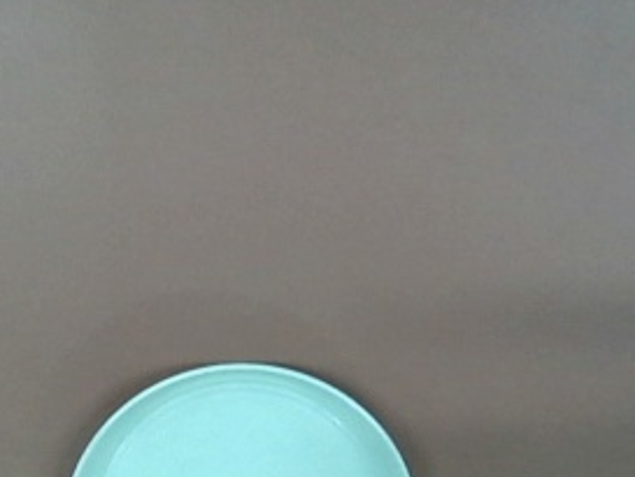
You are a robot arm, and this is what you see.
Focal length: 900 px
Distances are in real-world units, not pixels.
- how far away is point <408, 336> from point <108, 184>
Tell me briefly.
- 18.5cm or so.
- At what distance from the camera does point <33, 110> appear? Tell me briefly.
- About 47.8cm from the camera.
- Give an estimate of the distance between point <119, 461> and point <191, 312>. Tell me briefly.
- Looks like 9.4cm.
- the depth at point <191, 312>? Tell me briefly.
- About 49.6cm.
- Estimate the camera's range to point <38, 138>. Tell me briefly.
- The camera is 47.9cm from point <38, 138>.
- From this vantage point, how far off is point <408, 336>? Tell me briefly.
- Estimated at 50.7cm.
